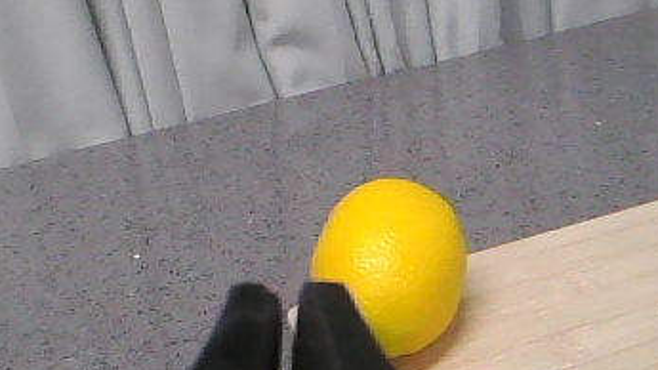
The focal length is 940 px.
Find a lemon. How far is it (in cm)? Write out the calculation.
Pixel: (391, 243)
Opposite edges: (342, 199), (454, 316)
Size in the image = sqrt((454 - 342)^2 + (316 - 199)^2) = 162 px
Physical size ≈ 6.7 cm
Depth = focal length * physical size / size in the image = 940 * 6.7 / 162 = 38.9 cm
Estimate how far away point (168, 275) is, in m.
0.542
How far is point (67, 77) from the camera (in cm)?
73.3
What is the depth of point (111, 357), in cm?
47.5
